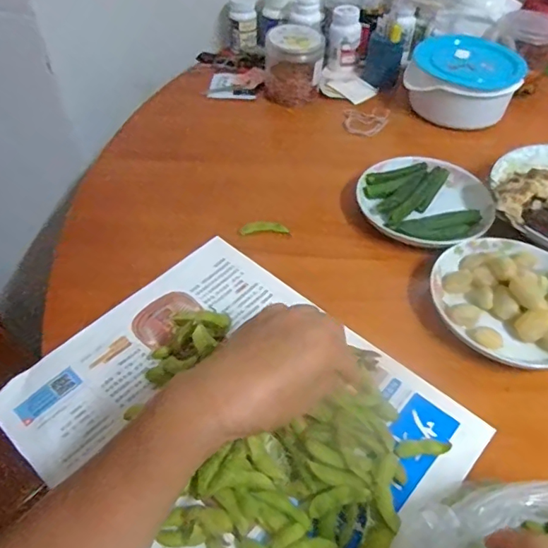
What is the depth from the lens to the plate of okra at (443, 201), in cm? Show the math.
Edge pixels: (355, 192), (496, 213)
Real size parallel to the image plane ≈ 16.7 cm
Size in pixels = √((496 − 355)² + (213 − 192)²) = 143 px
Focal length ≈ 500 px
Distance = focal length × real size / size in pixels = 500 × 16.7 / 143 = 58.4 cm
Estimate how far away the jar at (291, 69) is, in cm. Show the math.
Edge pixels: (294, 24), (294, 106)
Real size parallel to the image plane ≈ 12.3 cm
Size in pixels = 106 − 24 = 82 px
Distance = focal length × real size / size in pixels = 500 × 12.3 / 82 = 75.0 cm
